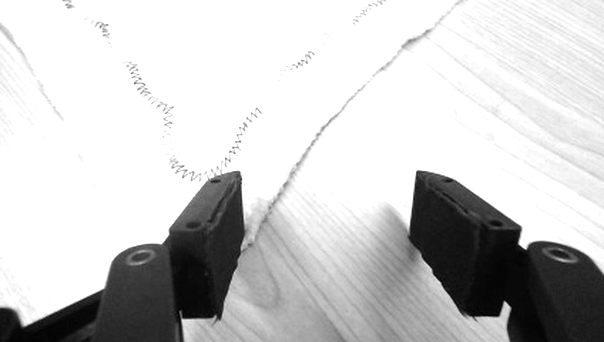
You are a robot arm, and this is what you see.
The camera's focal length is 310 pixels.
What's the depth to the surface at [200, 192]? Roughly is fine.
I'd estimate 8 cm.
